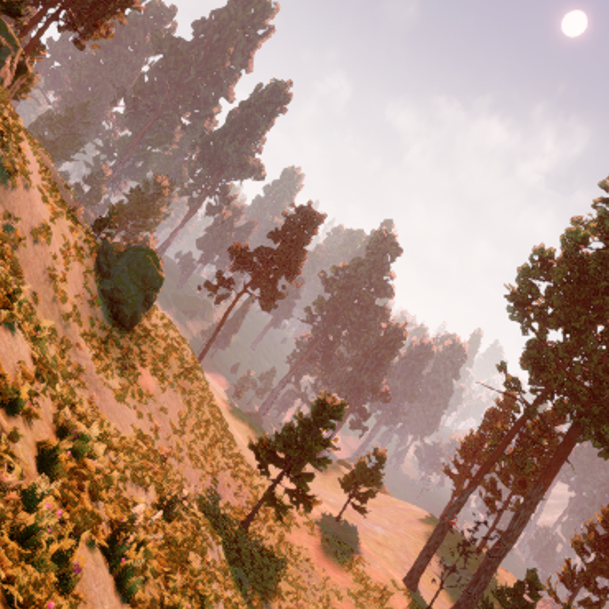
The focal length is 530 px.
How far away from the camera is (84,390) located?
19.2 m

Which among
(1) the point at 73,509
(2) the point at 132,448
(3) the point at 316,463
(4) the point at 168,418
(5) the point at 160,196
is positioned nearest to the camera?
(1) the point at 73,509

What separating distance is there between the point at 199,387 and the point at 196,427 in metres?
3.13

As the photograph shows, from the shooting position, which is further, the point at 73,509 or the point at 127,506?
the point at 127,506

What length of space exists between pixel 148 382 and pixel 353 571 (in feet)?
56.1

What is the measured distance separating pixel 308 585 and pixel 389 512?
28.7 m

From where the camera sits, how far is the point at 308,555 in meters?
32.1

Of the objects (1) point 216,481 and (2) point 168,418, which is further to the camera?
(1) point 216,481

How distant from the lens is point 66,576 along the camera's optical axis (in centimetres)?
625

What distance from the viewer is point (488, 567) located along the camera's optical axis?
35935mm

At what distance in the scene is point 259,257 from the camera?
63.7 metres

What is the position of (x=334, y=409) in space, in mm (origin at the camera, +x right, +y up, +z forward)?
(1817, -5638, 29877)

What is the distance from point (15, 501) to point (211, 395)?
1196 inches

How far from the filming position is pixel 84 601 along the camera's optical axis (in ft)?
21.0

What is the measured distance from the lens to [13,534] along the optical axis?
208 inches

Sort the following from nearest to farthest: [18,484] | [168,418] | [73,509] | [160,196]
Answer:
[18,484]
[73,509]
[168,418]
[160,196]

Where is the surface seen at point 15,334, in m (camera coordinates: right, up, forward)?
(-4.08, -0.38, 7.90)

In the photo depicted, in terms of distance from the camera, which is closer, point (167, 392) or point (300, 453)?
point (167, 392)

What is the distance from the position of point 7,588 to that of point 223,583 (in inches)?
479

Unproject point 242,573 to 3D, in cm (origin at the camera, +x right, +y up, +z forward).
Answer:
(-277, -1254, 2655)

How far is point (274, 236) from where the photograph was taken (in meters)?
62.7

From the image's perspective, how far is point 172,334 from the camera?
1301 inches

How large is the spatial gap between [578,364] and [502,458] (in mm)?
9160
